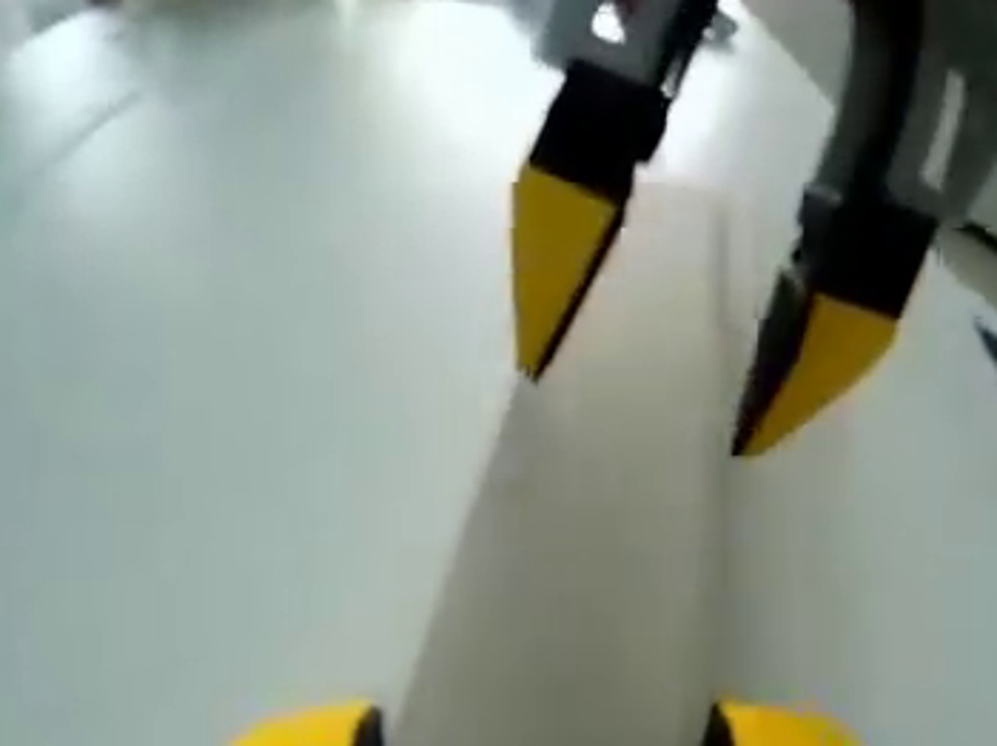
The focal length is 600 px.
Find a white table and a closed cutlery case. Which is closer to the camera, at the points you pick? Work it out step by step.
White table: at (75, 428), depth ≈ 15.0 cm
Closed cutlery case: at (588, 599), depth ≈ 10.9 cm
Compare the depths: 10.9 < 15.0
Closer to the camera: closed cutlery case
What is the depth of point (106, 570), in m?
0.126
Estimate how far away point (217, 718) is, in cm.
11.1
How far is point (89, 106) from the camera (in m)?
0.311
